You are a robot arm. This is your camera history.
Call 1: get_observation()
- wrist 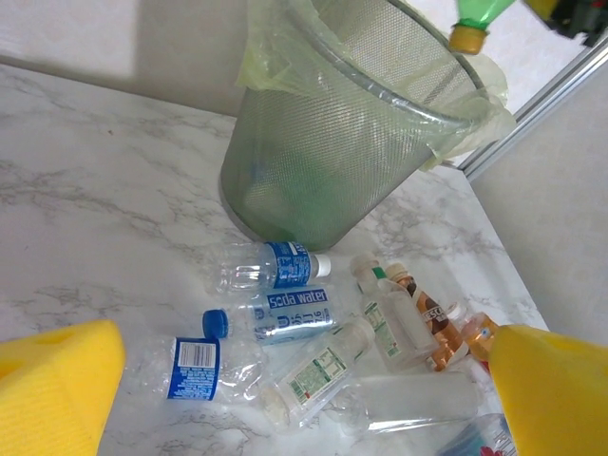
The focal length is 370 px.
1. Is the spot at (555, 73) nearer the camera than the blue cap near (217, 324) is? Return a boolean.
false
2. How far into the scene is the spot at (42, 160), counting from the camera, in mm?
443 mm
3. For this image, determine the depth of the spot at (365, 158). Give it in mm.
365 mm
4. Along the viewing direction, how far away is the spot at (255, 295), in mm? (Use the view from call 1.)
414 mm
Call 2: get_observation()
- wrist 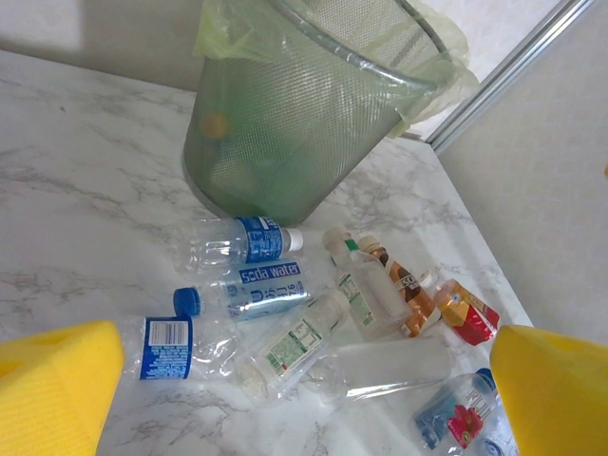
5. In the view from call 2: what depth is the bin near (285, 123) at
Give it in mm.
363 mm
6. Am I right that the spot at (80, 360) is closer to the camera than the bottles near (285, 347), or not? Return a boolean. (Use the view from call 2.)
true
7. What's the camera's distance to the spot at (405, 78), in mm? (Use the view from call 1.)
497 mm
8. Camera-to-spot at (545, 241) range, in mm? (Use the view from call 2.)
758 mm
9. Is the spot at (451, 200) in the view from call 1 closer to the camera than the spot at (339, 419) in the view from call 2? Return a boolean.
false
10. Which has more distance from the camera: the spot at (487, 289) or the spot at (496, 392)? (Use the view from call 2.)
the spot at (487, 289)
